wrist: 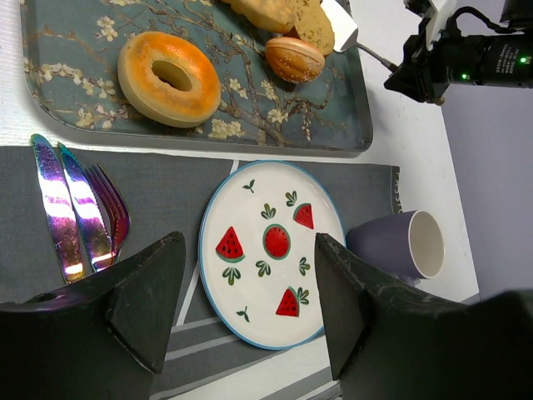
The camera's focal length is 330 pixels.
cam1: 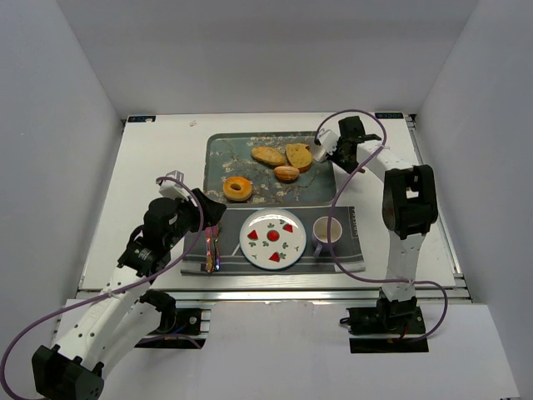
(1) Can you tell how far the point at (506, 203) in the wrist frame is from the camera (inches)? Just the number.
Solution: 26.9
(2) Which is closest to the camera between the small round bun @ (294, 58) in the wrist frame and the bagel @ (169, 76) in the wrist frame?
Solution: bagel
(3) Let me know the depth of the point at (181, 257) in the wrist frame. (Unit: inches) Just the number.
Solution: 5.7
